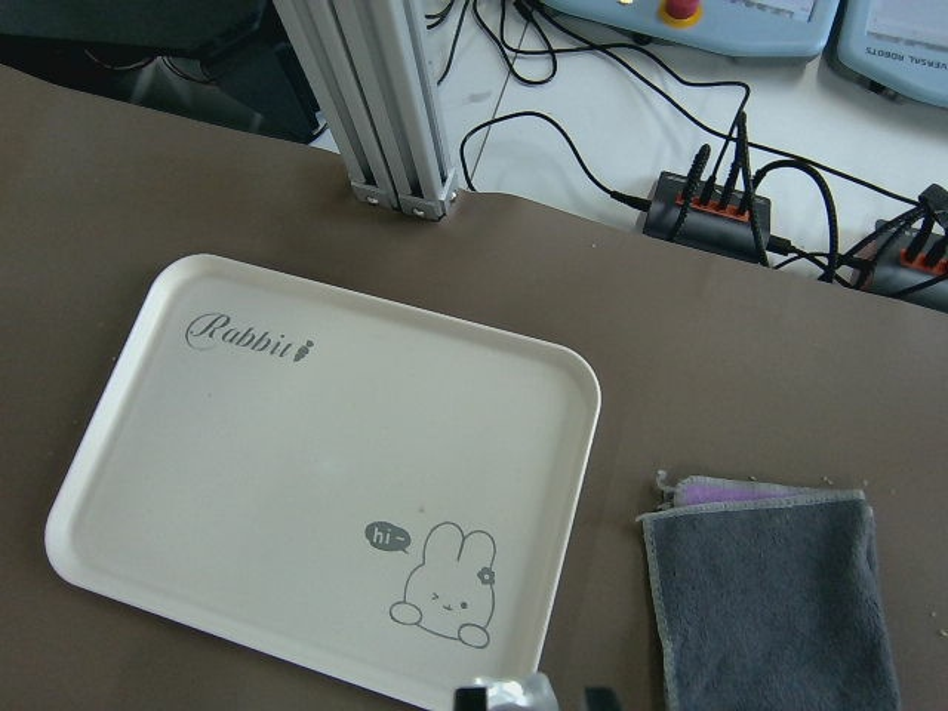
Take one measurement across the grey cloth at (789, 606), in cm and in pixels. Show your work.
Actual size: about 12.1 cm
Edge pixels: (657, 624), (879, 594)
Size in pixels = sqrt((879 - 657)^2 + (624 - 594)^2) = 224 px
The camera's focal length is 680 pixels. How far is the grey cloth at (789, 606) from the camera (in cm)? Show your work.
Depth = focal length * actual size / size in pixels = 680 * 12.1 / 224 = 36.7 cm
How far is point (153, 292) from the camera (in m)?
0.459
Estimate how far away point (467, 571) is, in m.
0.405
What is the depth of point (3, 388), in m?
0.461
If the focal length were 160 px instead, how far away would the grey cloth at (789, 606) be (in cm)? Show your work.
Depth = focal length * actual size / size in pixels = 160 * 12.1 / 224 = 8.6 cm
